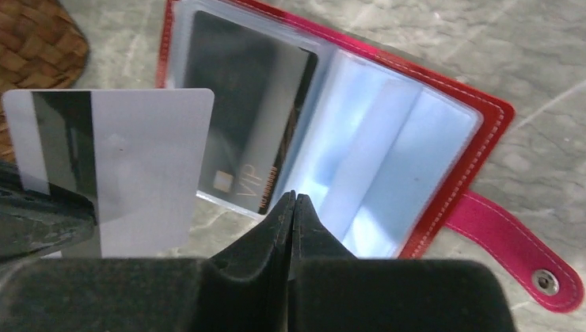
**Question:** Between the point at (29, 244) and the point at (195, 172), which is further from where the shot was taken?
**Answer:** The point at (195, 172).

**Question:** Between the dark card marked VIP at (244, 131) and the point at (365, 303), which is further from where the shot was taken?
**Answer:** The dark card marked VIP at (244, 131).

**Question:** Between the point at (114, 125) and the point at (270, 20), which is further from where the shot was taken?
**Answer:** The point at (270, 20).

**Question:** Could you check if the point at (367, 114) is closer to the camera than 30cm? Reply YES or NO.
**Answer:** YES.

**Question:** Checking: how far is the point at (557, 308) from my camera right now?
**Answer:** About 12.3cm.

